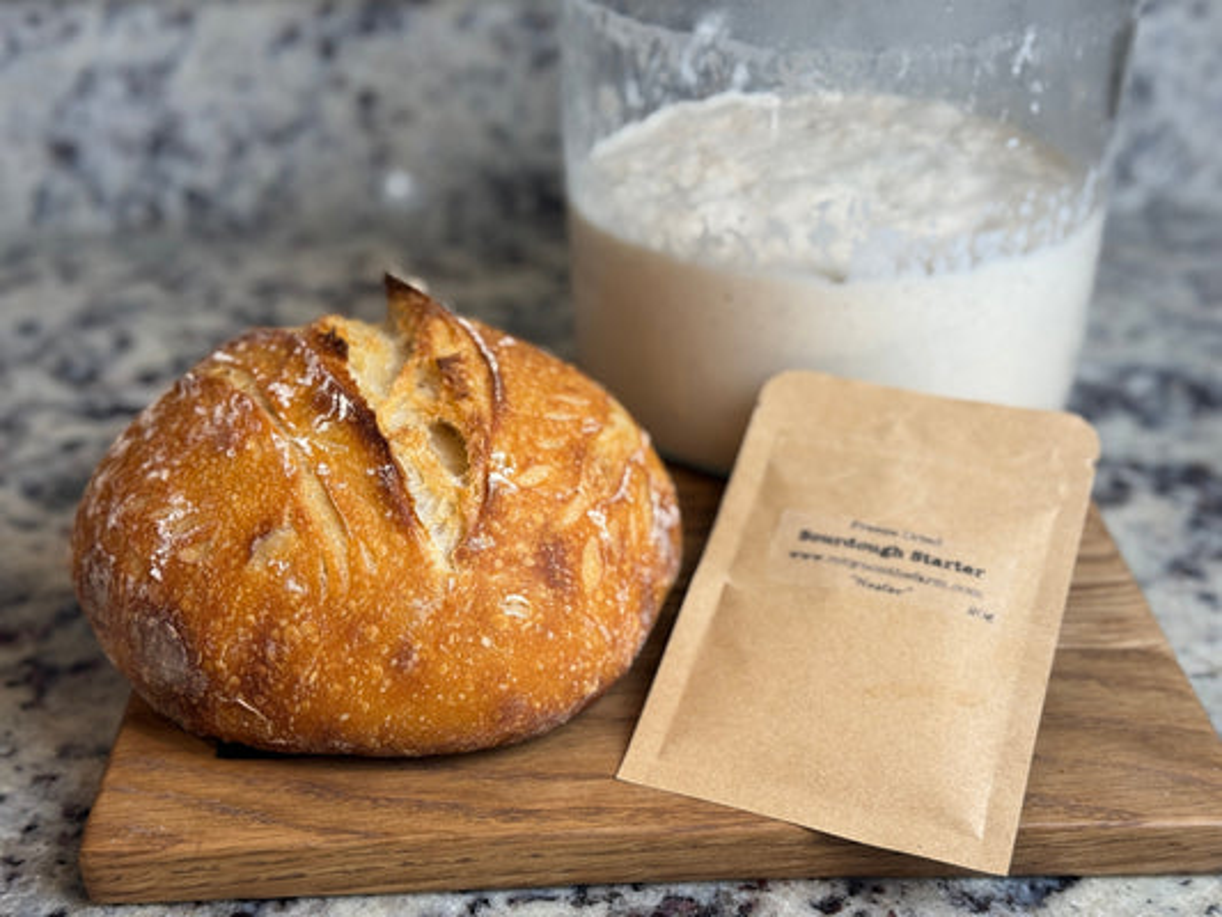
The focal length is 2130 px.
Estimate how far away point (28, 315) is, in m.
0.741
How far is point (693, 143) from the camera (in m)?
0.578
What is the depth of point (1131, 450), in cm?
64.6
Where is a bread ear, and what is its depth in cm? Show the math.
Location: (427, 404)
Opposite edges: (386, 276), (471, 530)
Apparent span = sqrt((471 - 386)^2 + (530 - 276)^2) = 268 px
True span ≈ 6.4 cm
Depth = focal length * true span / apparent span = 2130 * 6.4 / 268 = 50.9 cm
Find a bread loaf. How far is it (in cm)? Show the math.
Location: (377, 539)
Opposite edges: (74, 558), (675, 521)
Apparent span = sqrt((675 - 74)^2 + (558 - 521)^2) = 602 px
True span ≈ 13.8 cm
Depth = focal length * true span / apparent span = 2130 * 13.8 / 602 = 48.8 cm
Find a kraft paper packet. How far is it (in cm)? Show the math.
Location: (876, 620)
Opposite edges: (785, 817), (973, 404)
Apparent span = sqrt((973 - 785)^2 + (817 - 404)^2) = 454 px
True span ≈ 10.8 cm
Depth = focal length * true span / apparent span = 2130 * 10.8 / 454 = 50.7 cm
